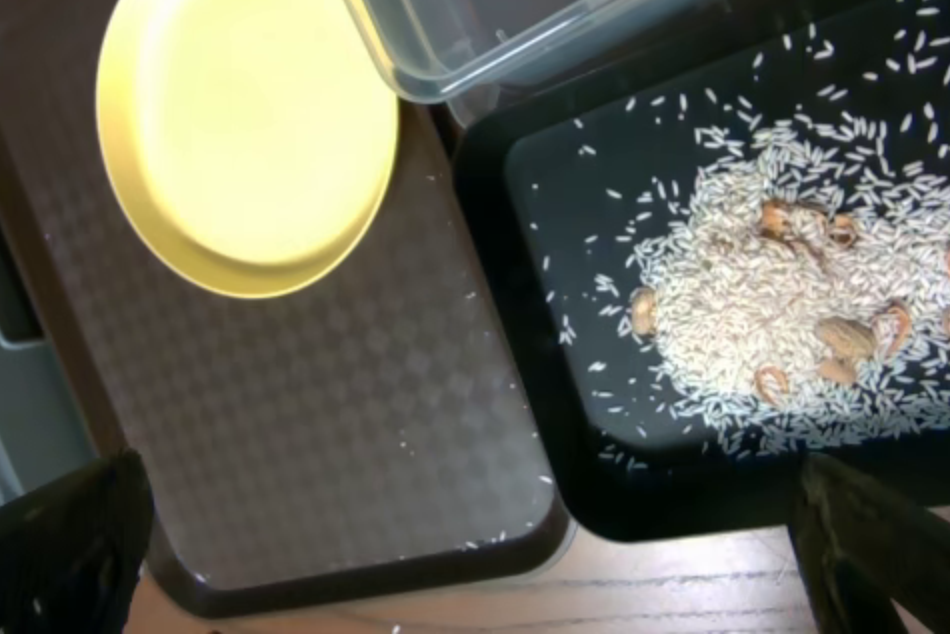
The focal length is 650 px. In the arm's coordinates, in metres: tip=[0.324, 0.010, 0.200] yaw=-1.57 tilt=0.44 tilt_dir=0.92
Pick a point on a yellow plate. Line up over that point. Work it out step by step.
Yellow plate: at (243, 97)
Spot straight below the gripper: (630, 280)
Error right in the picture: about -0.202 m
Error up in the picture: about 0.084 m
Picture right, in the arm's axes = (cos(yaw), sin(yaw)) = (cos(-1.57), sin(-1.57)) = (0.001, -1.000)
Picture up, in the arm's axes = (-sin(yaw), cos(yaw)) = (1.000, 0.001)
Move = error right * picture right + error up * picture up = -0.202 * (0.001, -1.000) + 0.084 * (1.000, 0.001) = (0.084, 0.202) m
New position = tip + move = (0.324, 0.010) + (0.084, 0.202) = (0.408, 0.212) m
Distance to move = sqrt(0.084^2 + 0.202^2) = 0.219 m
Lined up already (within 0.02 m)? 0.219 >= 0.02, so no
